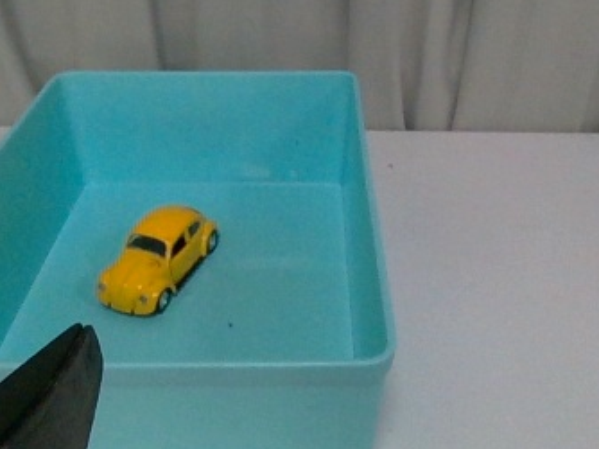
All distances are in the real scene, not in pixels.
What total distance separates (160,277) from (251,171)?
0.16 metres

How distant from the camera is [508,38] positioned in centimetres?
60.7

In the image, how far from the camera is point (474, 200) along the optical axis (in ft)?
2.03

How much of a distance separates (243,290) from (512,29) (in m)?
0.32

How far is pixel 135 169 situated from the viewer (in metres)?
0.60

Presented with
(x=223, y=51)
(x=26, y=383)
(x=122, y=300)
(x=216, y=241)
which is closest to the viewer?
(x=26, y=383)

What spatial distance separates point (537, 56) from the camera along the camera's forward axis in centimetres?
61.5

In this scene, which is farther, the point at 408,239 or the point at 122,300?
the point at 408,239

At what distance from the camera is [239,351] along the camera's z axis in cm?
45.2

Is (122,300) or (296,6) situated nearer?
(122,300)

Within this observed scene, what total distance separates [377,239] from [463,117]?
33.4cm

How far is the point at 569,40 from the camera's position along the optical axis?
0.60m

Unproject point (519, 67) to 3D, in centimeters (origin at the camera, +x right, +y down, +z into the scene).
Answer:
(19.5, -13.9, 62.2)

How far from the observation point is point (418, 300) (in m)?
0.50

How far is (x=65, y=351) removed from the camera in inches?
3.65

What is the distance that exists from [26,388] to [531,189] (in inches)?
23.84

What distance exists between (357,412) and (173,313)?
0.655 feet

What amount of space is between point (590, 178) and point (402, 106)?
0.19 metres

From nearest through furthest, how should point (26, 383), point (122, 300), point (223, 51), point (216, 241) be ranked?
1. point (26, 383)
2. point (122, 300)
3. point (216, 241)
4. point (223, 51)

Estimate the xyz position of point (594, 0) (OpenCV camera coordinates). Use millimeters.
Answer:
(248, -188, 583)

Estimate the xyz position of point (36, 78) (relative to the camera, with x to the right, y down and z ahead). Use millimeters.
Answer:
(-240, -134, 649)

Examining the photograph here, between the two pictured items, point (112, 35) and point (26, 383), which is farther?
point (112, 35)

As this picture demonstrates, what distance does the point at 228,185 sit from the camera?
61.7cm
